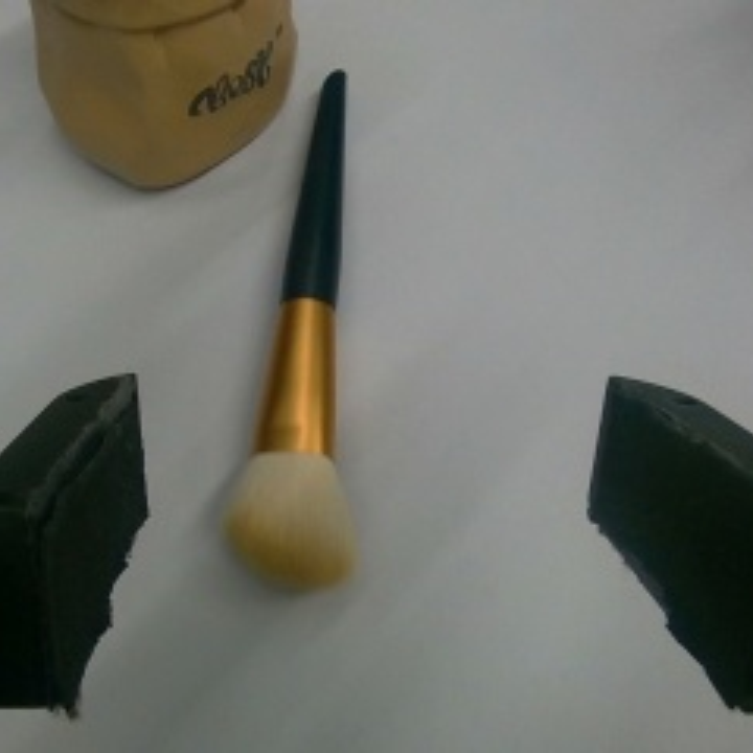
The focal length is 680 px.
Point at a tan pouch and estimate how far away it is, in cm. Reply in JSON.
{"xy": [158, 86], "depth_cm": 18.9}
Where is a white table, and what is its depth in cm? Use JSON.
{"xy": [666, 202], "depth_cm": 23.8}
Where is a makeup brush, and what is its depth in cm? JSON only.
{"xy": [302, 356], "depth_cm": 18.7}
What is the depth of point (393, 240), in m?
0.225
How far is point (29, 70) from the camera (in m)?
0.246
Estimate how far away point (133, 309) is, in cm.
20.8
